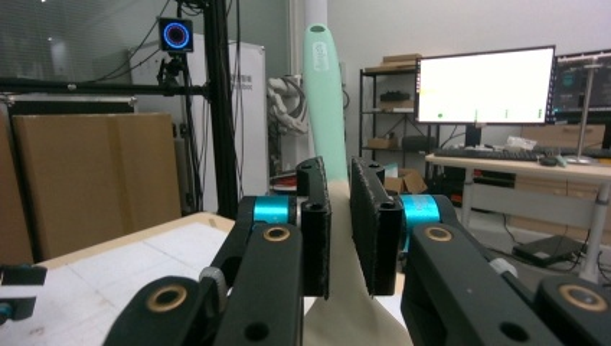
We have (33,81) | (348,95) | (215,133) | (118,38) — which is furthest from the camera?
(348,95)

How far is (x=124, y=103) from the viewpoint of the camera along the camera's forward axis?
2.06 m

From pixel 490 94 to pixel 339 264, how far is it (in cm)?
173.4

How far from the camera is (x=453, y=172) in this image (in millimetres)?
2650

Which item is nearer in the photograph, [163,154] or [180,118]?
[163,154]

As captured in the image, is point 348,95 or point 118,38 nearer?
point 118,38

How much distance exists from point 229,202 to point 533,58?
5.100ft

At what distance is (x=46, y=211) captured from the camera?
156.0cm

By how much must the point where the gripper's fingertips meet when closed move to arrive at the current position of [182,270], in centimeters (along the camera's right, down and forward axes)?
(-21.7, 15.9, 41.5)

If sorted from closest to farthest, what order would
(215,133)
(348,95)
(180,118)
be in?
1. (215,133)
2. (180,118)
3. (348,95)

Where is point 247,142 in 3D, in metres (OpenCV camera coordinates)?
(-0.466, -0.243, 2.500)

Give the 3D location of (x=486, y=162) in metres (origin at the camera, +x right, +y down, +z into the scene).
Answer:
(0.795, -0.045, 1.372)

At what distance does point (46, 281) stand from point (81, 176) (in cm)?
141.0

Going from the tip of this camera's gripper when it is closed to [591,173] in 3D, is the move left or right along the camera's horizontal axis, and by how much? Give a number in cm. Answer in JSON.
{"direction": "right", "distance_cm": 100.0}

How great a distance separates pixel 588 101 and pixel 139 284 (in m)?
1.75

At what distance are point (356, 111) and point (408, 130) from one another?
59.0 centimetres

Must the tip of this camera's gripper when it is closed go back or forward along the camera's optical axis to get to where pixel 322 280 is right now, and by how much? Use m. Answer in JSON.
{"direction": "back", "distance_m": 0.033}

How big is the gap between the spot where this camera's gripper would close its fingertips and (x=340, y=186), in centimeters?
1.4

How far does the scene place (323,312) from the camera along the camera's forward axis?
3.49 inches

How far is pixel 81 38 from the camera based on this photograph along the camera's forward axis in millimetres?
2526

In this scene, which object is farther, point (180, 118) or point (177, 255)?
point (180, 118)

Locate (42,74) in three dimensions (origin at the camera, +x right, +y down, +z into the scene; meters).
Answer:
(-2.035, -0.760, 2.403)

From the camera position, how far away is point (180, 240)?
0.65 metres

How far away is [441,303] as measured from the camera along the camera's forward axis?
0.180ft

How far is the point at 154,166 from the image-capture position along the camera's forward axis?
197.2 centimetres

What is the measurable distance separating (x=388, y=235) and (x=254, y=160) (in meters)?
2.55

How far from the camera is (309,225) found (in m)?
0.08
